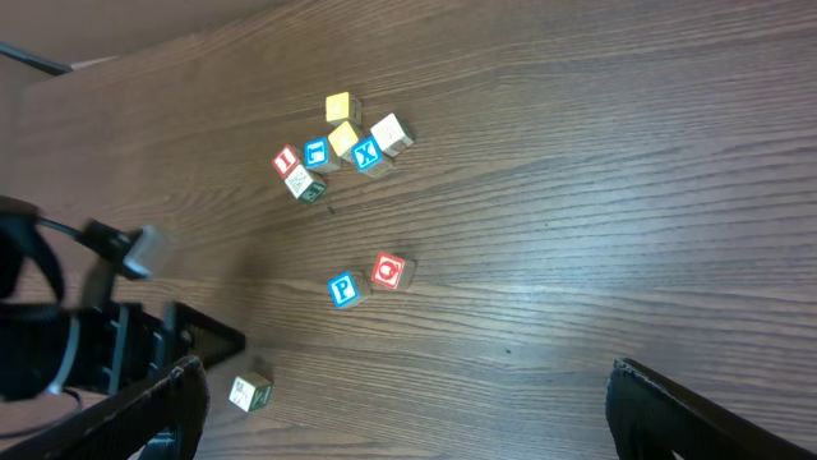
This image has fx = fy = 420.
Q1. Hey, can you tell whether the pale block at column 345, row 110 is left or right of the gripper in this picture?
A1. left

Q2. Is the cube at column 250, row 391 positioned right of where the gripper is? Reply YES or NO.
A2. NO

Q3. To move toward the cube at column 250, row 391, should the gripper go up or down in the image?
A3. down

Q4. Image-space vertical direction needed to move the pale block at column 345, row 110 onto the cube at column 250, row 391: up or down?
A4. down

